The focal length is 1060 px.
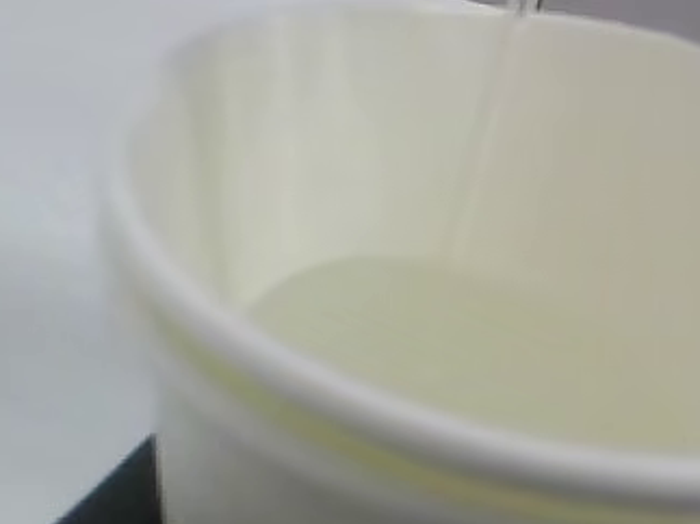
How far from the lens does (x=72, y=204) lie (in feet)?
1.093

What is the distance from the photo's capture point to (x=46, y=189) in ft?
1.111

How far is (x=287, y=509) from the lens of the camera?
0.077m

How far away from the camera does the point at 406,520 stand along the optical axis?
0.238 ft

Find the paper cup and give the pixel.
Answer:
(514,457)

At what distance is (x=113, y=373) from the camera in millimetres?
279

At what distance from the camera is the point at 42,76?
1.287ft

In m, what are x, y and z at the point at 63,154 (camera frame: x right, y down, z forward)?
(-0.093, -0.035, 0.355)

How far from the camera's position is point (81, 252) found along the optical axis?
0.316 m

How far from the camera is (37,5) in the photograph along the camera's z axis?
0.437 metres
